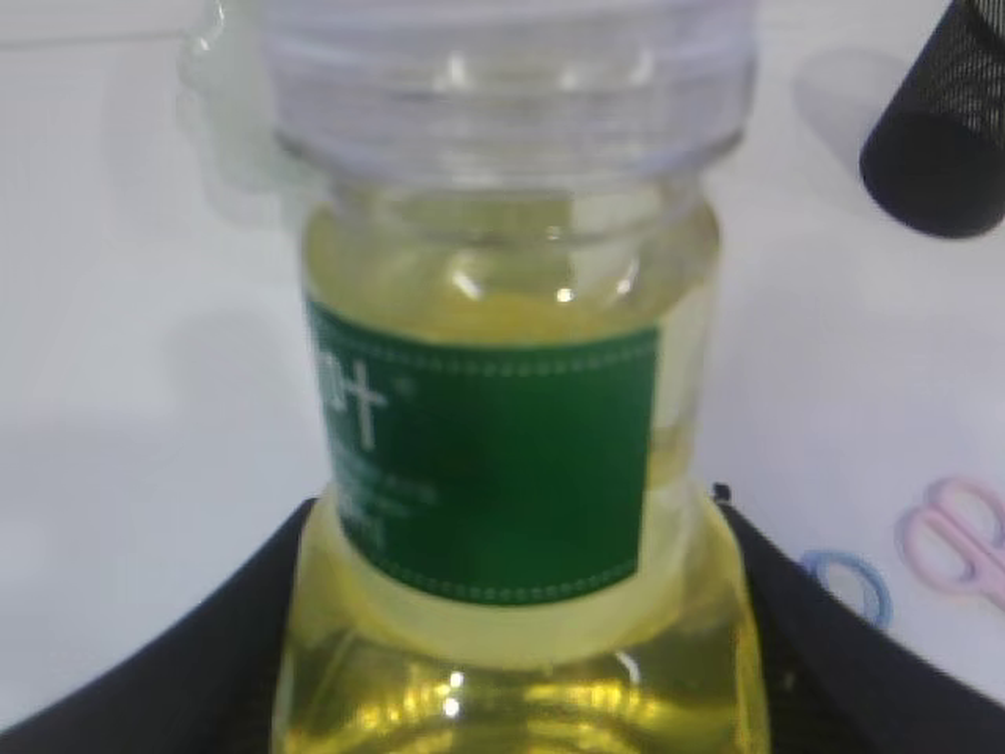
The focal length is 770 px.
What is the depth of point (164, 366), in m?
0.340
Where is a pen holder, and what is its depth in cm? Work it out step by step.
Position in the image: (933, 156)
Endpoints: (932, 35), (932, 234)
Apparent size = 234 - 35 = 199 px
Real size: about 9.6 cm
Distance from the camera = focal length * real size / apparent size = 770 * 9.6 / 199 = 37.1 cm
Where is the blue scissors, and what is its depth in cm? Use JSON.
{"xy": [822, 564], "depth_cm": 30.9}
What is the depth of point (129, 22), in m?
0.441
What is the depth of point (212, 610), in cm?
8.8
